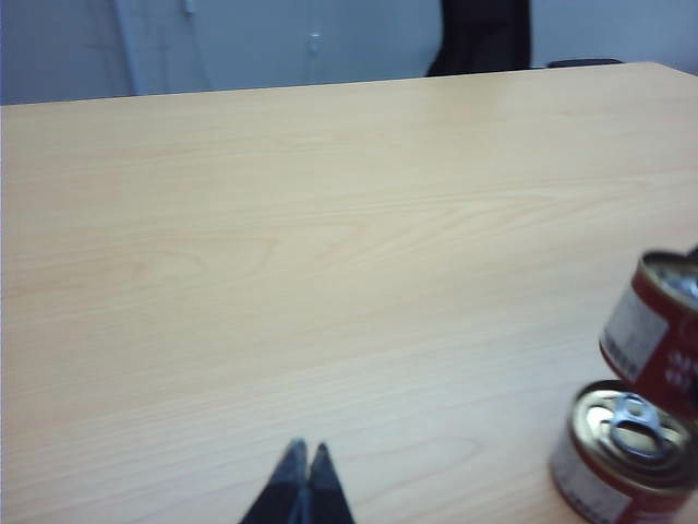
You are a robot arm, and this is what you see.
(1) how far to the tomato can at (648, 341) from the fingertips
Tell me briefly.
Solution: approx 5.6 inches
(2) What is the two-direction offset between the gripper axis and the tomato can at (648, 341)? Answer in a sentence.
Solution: The gripper should go 4.4 inches right and 1.3 inches down.
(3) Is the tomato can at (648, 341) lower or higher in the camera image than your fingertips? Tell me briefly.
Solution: The tomato can at (648, 341) is higher in the camera image.
